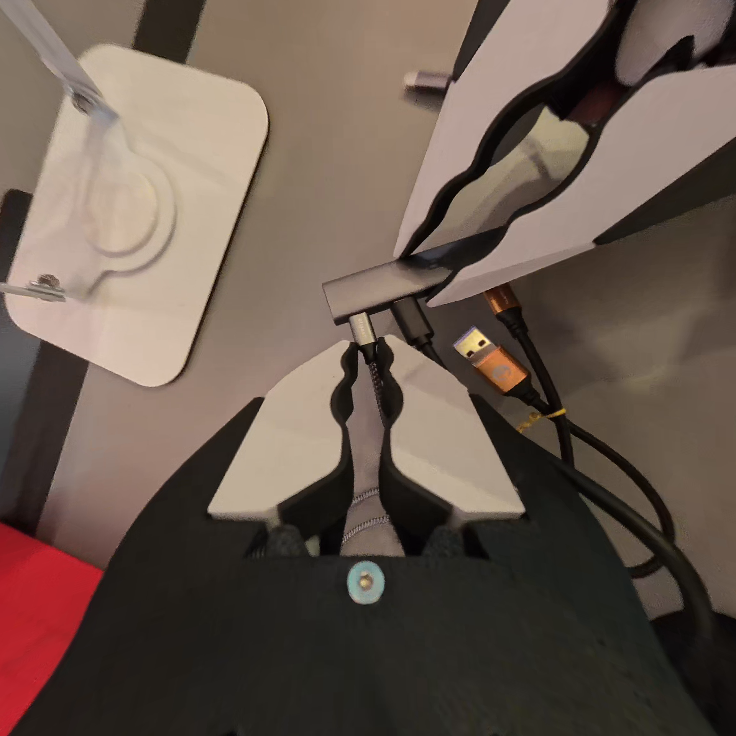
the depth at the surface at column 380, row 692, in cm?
3.9cm
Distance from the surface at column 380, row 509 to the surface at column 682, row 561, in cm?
15.6cm
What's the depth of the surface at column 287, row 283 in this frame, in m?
0.219m
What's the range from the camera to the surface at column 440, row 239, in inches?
8.0in
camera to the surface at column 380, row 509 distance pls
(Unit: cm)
21.1cm
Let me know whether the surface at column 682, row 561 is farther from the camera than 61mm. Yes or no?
Yes
